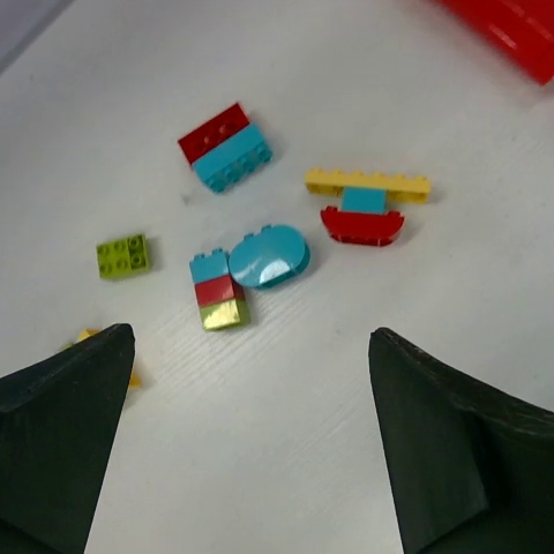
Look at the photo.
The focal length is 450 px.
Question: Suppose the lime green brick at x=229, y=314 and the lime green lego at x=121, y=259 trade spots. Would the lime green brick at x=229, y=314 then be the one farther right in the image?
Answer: no

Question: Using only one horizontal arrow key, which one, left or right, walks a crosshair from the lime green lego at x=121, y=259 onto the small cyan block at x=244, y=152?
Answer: right

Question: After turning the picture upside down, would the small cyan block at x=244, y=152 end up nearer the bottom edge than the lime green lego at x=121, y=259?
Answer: yes

